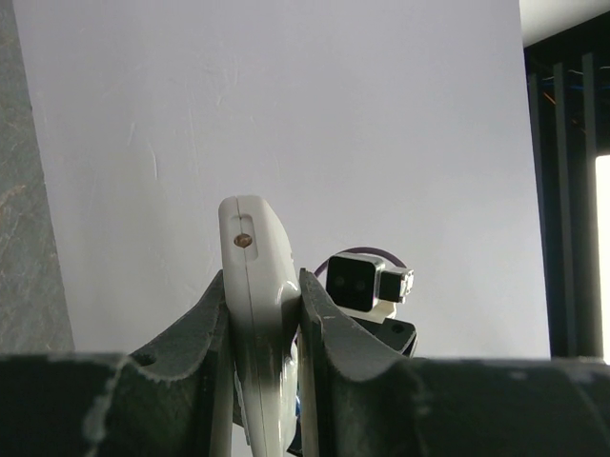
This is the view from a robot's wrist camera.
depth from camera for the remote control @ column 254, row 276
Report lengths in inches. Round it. 4 in
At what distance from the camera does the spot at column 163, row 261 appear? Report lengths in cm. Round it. 68 cm
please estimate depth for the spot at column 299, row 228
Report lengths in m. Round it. 0.75 m
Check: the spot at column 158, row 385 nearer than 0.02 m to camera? No
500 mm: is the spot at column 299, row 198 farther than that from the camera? Yes
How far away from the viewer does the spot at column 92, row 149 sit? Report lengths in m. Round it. 0.64 m
